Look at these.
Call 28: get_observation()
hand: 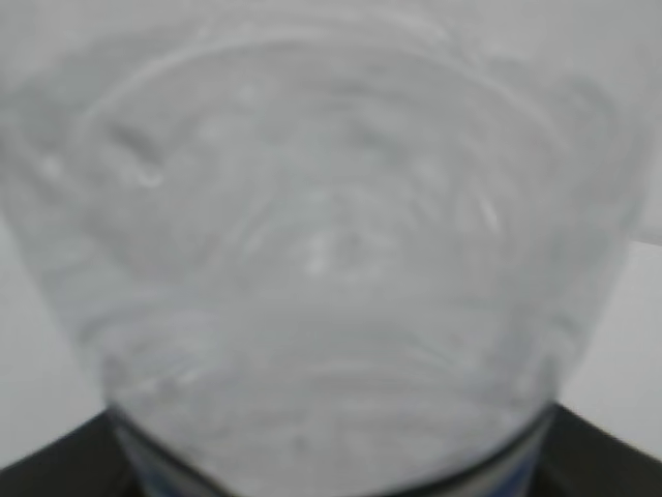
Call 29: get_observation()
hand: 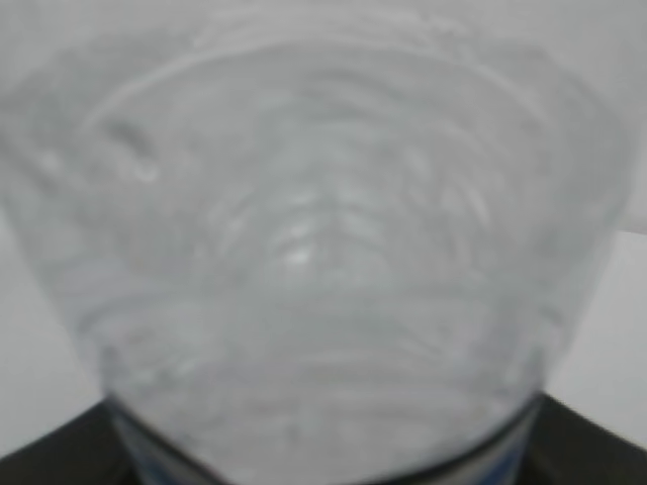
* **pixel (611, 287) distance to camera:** 0.335 m
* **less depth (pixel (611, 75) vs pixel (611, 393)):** Pixel (611, 393)
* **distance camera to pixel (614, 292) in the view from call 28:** 0.338 m
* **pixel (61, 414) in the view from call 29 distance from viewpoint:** 0.253 m
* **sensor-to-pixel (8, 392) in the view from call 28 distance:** 0.267 m
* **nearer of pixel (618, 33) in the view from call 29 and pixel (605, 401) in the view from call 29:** Pixel (605, 401) in the view from call 29
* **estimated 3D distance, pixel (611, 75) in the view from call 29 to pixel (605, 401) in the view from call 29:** 0.210 m
